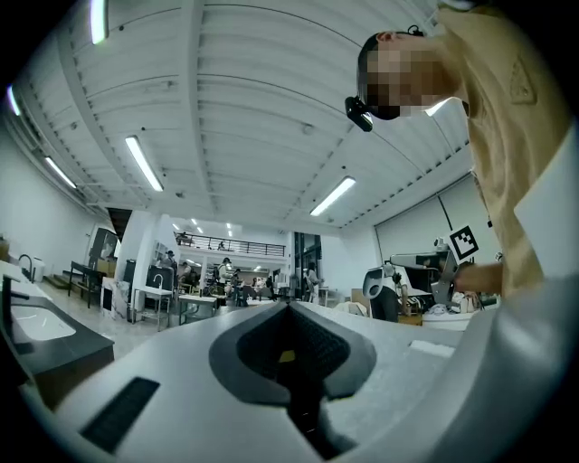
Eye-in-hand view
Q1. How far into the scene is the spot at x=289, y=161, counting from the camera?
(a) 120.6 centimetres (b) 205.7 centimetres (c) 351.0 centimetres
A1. b

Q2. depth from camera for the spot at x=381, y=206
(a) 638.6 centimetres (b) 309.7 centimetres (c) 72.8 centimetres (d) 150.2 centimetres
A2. b

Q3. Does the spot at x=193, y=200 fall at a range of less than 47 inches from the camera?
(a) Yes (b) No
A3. b

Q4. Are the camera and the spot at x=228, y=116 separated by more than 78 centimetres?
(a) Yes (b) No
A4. a

